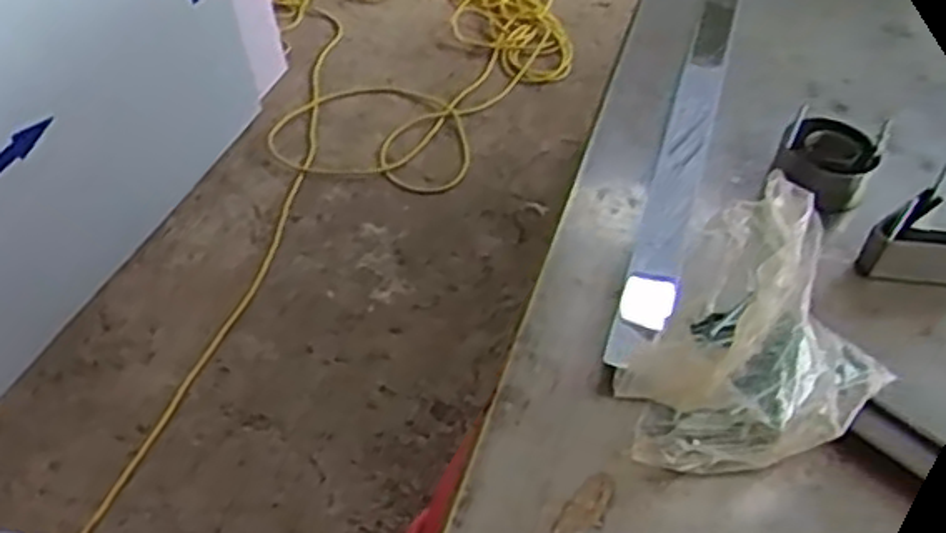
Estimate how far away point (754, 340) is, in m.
0.402
